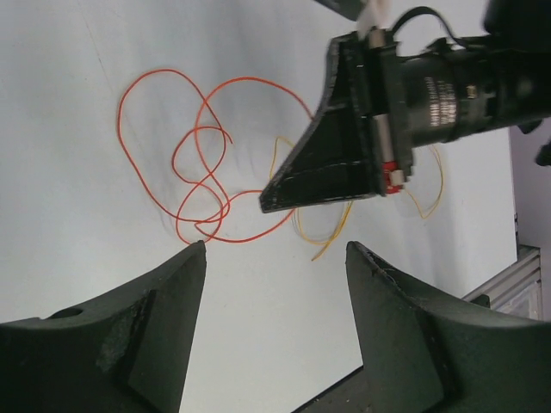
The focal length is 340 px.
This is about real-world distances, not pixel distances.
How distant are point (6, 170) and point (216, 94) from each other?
0.655 ft

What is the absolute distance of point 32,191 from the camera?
28.3cm

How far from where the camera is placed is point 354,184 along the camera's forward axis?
23.0 cm

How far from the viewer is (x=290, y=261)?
41.7cm

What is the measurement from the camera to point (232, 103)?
365 mm

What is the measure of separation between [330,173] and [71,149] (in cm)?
22.9

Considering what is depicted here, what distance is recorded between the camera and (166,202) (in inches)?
13.34

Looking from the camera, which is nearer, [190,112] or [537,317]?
[190,112]

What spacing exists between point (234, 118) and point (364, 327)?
0.975ft

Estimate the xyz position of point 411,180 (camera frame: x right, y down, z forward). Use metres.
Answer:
(0.205, -0.045, 0.516)

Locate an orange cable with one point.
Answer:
(198, 163)

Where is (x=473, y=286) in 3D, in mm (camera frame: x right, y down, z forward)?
(365, 145, 623)

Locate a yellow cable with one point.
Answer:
[337,230]

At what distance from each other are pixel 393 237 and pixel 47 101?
0.452 m

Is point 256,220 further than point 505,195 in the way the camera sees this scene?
No

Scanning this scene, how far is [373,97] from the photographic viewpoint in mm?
203

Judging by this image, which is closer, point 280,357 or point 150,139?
point 150,139

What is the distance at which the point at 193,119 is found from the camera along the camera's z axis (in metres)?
0.345

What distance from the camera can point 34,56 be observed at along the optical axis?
27.7cm
